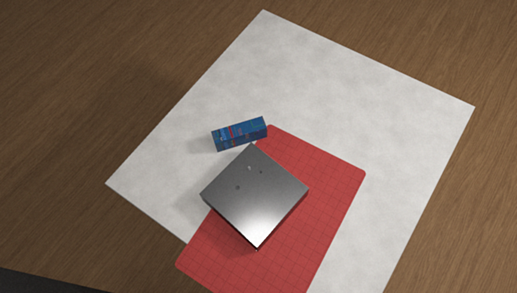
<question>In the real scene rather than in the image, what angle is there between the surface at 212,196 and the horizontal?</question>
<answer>0 degrees.</answer>
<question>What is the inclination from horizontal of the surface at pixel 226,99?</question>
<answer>0 degrees.</answer>
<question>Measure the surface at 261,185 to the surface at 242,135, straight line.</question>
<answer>16 cm.</answer>
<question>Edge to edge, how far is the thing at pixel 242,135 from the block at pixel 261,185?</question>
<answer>3 cm.</answer>
